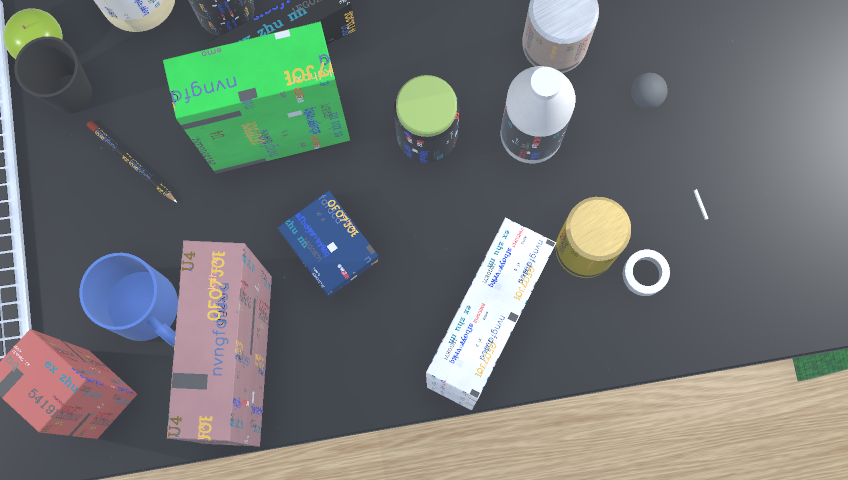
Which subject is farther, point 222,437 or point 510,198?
point 510,198

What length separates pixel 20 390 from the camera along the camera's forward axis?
3.862ft

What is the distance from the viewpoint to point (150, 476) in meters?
2.05

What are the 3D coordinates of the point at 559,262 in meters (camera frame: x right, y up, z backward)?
(0.149, -0.025, -1.405)

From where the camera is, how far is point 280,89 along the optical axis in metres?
1.21

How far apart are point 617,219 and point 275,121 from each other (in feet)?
1.18

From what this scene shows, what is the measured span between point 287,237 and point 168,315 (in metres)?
0.15

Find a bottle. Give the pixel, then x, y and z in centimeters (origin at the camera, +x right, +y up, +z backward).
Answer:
[537, 114], at (11.4, 12.6, -127.8)

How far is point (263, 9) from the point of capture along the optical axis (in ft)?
4.80

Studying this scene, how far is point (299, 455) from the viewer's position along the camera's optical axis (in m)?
2.06

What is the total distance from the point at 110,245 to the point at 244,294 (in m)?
0.27

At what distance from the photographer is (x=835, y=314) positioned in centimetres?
139.3

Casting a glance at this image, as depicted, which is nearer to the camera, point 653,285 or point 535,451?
point 653,285

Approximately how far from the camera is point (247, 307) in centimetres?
123.9

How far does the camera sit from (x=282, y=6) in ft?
4.50

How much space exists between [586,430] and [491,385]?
0.72 meters

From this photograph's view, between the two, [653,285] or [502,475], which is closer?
[653,285]

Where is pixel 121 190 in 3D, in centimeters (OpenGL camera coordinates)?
(-33.7, 5.5, -142.4)
